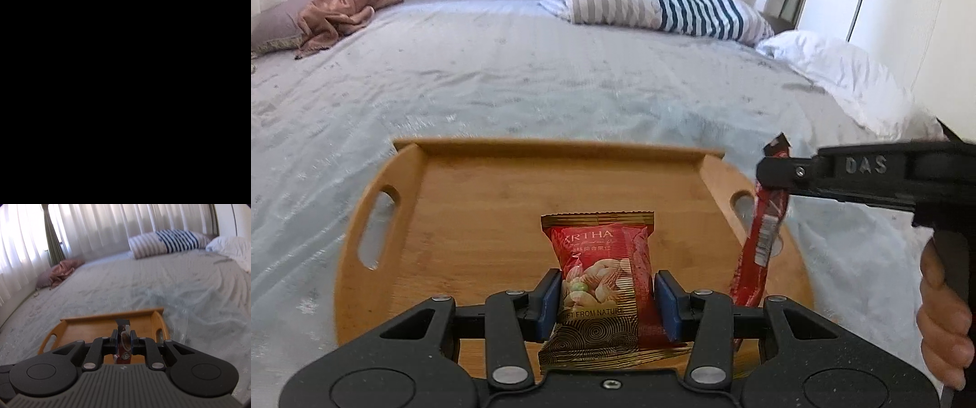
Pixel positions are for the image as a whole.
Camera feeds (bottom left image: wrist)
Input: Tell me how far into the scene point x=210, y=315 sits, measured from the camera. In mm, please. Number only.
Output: 269
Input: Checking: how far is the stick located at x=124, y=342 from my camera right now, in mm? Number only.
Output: 127
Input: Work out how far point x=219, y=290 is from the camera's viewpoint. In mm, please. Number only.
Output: 355
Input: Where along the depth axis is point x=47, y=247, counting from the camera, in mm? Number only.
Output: 1271
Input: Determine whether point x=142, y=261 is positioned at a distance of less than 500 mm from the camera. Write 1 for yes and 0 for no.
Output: 0
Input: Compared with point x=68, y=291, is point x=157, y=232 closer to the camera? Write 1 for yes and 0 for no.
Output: 0
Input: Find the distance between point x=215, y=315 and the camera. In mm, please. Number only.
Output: 263
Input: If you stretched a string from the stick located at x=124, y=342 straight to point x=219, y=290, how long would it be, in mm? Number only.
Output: 457
